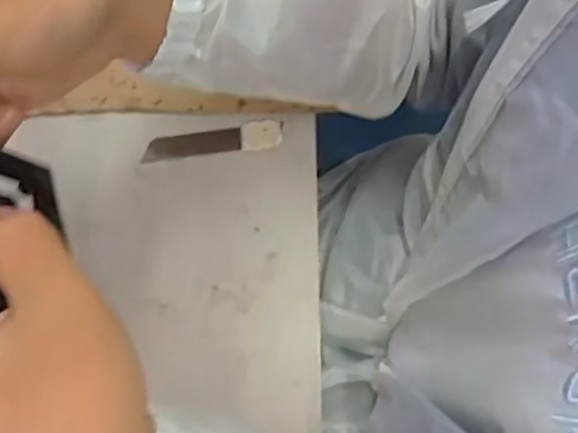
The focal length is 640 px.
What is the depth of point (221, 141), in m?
0.45
